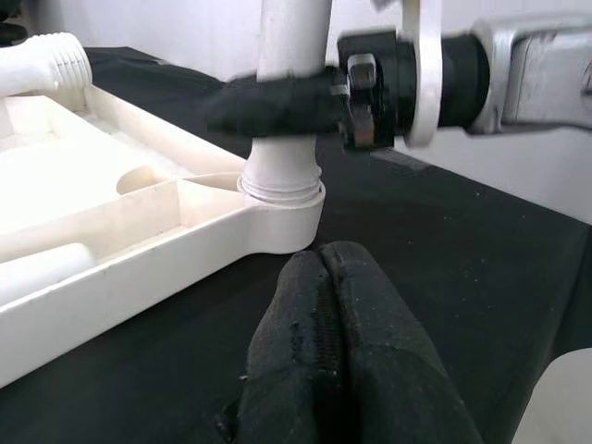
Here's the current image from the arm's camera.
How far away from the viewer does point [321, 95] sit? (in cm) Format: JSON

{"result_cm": 17.5}

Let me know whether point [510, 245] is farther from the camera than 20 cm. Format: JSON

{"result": true}

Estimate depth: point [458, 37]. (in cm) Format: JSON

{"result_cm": 17.2}

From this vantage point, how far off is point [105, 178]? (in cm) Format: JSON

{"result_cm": 27.3}

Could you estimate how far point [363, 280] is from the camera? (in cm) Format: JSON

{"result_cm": 7.6}

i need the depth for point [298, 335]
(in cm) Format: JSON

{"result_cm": 6.4}

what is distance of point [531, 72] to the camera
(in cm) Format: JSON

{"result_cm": 16.6}

